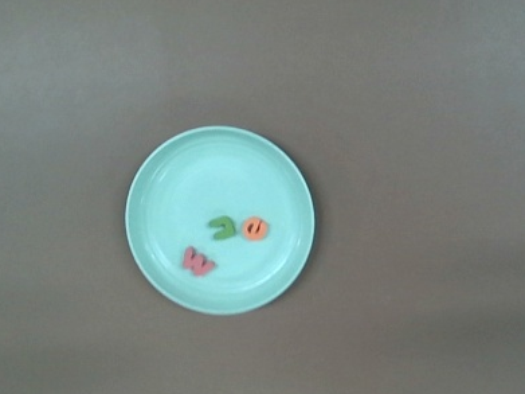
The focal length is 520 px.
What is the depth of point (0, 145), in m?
0.56
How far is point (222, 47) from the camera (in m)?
0.54
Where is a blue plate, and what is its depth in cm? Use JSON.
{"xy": [206, 175], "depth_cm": 55.3}
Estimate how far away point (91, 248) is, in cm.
57.8
